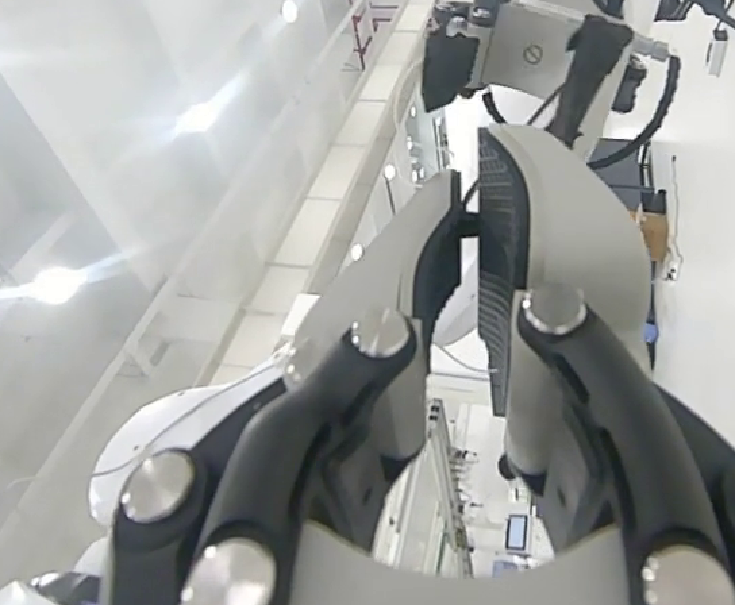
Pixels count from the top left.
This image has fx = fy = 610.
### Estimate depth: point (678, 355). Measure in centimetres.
389.5cm

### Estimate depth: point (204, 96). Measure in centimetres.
487.8cm

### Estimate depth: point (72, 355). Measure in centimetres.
463.3cm

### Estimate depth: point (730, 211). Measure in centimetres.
285.5cm

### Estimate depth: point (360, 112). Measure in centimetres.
637.2cm

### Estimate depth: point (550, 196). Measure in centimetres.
9.9cm

